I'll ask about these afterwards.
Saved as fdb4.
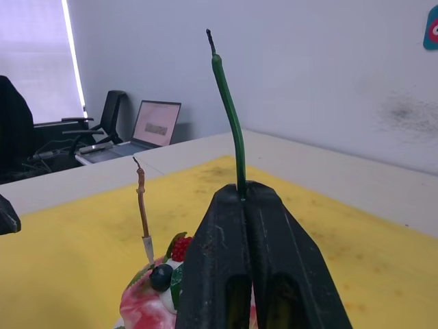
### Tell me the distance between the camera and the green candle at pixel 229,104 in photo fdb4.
about 9.1cm

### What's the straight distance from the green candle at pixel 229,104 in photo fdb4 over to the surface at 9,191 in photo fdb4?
about 54.7cm

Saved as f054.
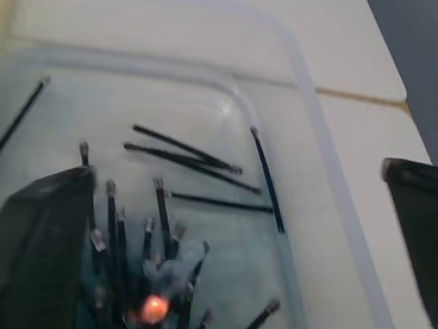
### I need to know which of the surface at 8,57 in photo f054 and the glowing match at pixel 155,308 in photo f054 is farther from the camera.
the surface at 8,57 in photo f054

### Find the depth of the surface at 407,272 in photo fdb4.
about 26.3cm

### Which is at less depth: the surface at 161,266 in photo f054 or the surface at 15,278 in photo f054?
the surface at 15,278 in photo f054

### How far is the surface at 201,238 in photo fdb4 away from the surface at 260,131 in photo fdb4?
about 82.3cm

